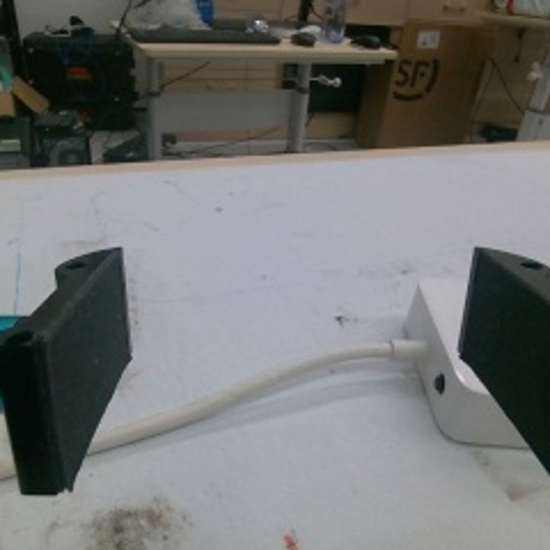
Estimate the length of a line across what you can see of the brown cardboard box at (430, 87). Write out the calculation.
Physical size ≈ 61.7 cm
Opposite edges: (366, 74), (474, 96)
Apparent size = sqrt((474 - 366)^2 + (96 - 74)^2) = 110 px
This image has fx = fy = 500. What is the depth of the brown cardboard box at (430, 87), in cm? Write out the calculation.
Depth = focal length * physical size / apparent size = 500 * 61.7 / 110 = 280.5 cm
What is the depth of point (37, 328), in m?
0.070
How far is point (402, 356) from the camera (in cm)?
23.6
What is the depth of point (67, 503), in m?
0.178
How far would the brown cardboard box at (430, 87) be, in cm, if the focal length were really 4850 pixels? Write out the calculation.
Depth = focal length * physical size / apparent size = 4850 * 61.7 / 110 = 2720.4 cm
